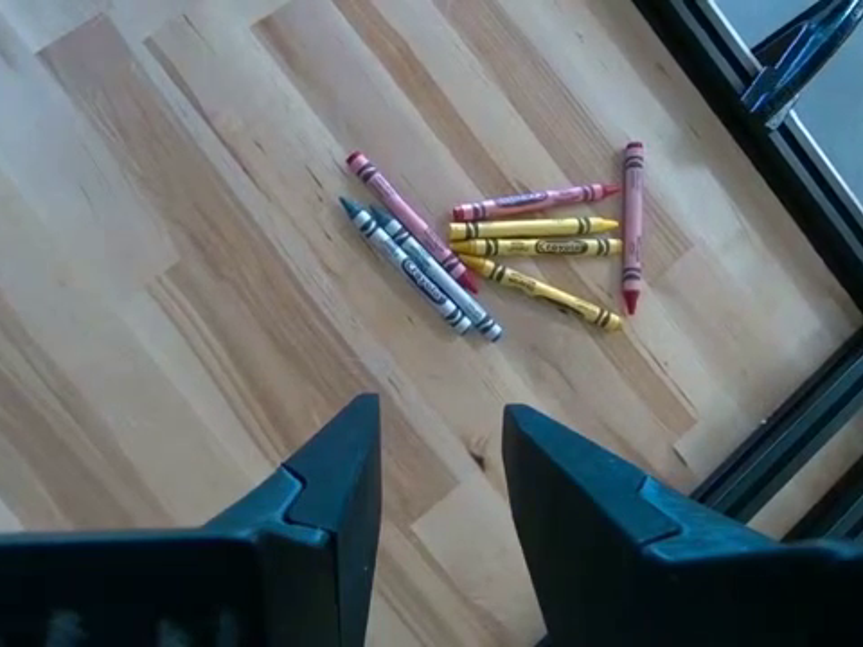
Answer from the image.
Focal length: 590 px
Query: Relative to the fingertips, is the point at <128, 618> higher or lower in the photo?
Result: Lower.
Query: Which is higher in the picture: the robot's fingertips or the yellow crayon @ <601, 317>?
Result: The yellow crayon @ <601, 317>.
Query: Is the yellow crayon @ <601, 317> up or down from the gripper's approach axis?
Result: Down.
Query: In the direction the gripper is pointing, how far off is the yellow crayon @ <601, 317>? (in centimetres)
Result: 19 centimetres.
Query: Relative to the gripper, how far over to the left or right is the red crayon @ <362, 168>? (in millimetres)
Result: Left 31 millimetres.
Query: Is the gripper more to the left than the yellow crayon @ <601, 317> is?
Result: Yes.
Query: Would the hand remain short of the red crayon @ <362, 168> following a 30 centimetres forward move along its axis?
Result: No.
